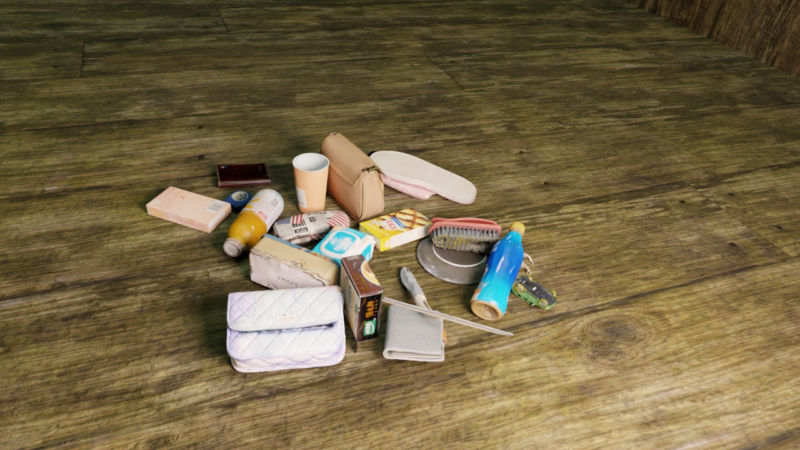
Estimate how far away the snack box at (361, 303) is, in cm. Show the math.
Edges: (355, 255), (370, 339)
Real span ≈ 14.8 cm
Span in the image = √((370 - 355)² + (339 - 255)²) = 85 px
Focal length ≈ 570 px
Distance = focal length · real span / span in the image = 570 · 14.8 / 85 = 99.2 cm
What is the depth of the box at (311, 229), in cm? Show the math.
Edges: (273, 234), (348, 217)
Real span ≈ 16.3 cm
Span in the image = √((348 - 273)² + (234 - 217)²) = 77 px
Distance = focal length · real span / span in the image = 570 · 16.3 / 77 = 120.7 cm
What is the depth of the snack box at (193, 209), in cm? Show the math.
Edges: (152, 199), (224, 219)
Real span ≈ 16.0 cm
Span in the image = √((224 - 152)² + (219 - 199)²) = 75 px
Distance = focal length · real span / span in the image = 570 · 16.0 / 75 = 121.6 cm
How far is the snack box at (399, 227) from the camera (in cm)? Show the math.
Edges: (359, 224), (431, 224)
Real span ≈ 15.6 cm
Span in the image = 431 - 359 = 72 px
Distance = focal length · real span / span in the image = 570 · 15.6 / 72 = 123.5 cm
